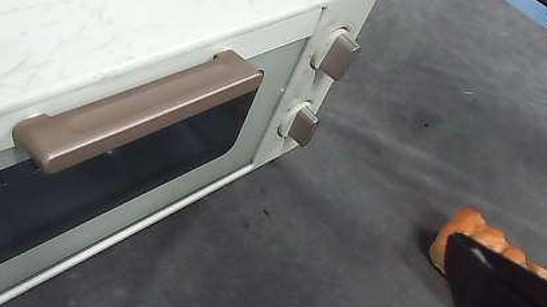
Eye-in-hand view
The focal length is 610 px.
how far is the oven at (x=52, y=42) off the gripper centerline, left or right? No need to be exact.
left: 3 in
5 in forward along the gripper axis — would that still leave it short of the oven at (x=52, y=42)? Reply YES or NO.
YES
